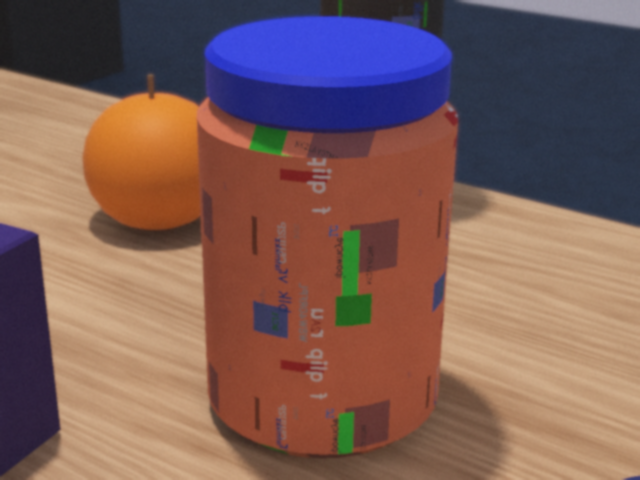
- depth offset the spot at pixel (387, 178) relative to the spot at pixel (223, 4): -4756 millimetres
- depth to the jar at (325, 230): 273 millimetres
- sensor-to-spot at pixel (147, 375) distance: 352 millimetres
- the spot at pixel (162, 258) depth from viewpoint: 433 millimetres
